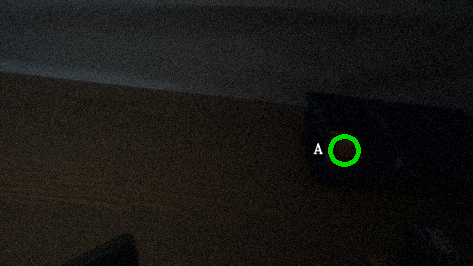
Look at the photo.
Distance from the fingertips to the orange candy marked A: 34.3 centimeters.
